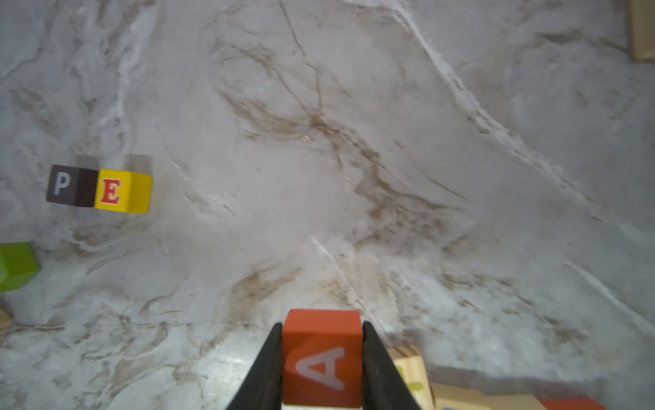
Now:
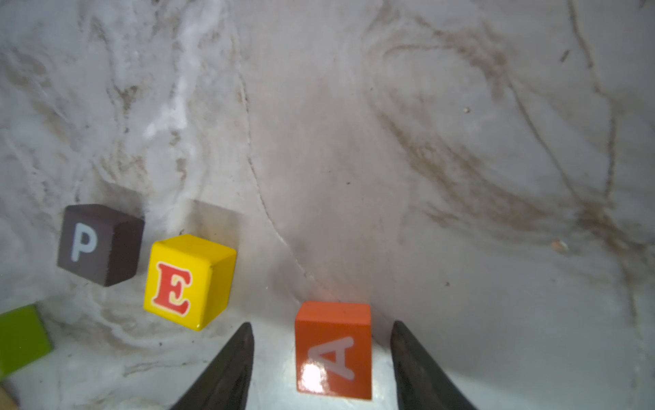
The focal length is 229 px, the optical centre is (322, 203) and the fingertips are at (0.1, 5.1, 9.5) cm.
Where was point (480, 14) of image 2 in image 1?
[257, 39]
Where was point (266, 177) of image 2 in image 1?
[166, 133]
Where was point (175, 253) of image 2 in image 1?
[111, 171]
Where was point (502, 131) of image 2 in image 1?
[273, 89]
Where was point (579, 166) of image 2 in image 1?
[307, 99]
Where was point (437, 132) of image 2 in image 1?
[245, 95]
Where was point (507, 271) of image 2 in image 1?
[284, 156]
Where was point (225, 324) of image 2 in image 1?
[147, 222]
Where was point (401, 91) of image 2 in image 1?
[227, 79]
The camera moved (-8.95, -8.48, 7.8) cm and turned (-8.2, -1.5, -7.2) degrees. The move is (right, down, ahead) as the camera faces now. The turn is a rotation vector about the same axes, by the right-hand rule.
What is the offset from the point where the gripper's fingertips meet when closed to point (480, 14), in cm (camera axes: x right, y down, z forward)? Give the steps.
Same point in image 1: (257, 39)
Lens distortion: small
Corrected for the turn = (257, 39) rotated by (8.2, 1.5, 7.2) degrees = (281, -23)
Shift in x = 281 - 480 = -199 px
Pixels from centre = 281 - 322 = -41 px
Depth = (focal length · move right - pixels from centre · move ahead) / shift = (229 · (-8.95) - (-41) · 7.8) / (-199) = (-2049.55 - (-319.8)) / (-199) = -1729.75 / (-199) = 8.7 cm
Right of the camera ≈ 6.0 cm
Down from the camera ≈ -6.7 cm
From the fingertips = (right, down, depth) - fingertips = (6.0, -6.7, 8.7) - (0.1, 5.1, 9.5) = (5.9, -11.8, -0.8) cm
Would the fingertips close on that exact spot? no
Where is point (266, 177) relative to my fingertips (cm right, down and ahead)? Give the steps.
Same point in image 1: (166, 133)
Lens distortion: small, but non-square pixels can throw off triangulation
Depth by eye ≈ 10.4 cm
Right of the camera = (x - centre x) · depth / focal length = (266 - 322) · 10.4 / 229 = -2.5 cm
Down from the camera = (y - centre y) · depth / focal length = (177 - 203) · 10.4 / 229 = -1.2 cm
From the fingertips = (right, down, depth) - fingertips = (-2.5, -1.2, 10.4) - (0.1, 5.1, 9.5) = (-2.6, -6.3, 0.9) cm
Would the fingertips close on that exact spot? no
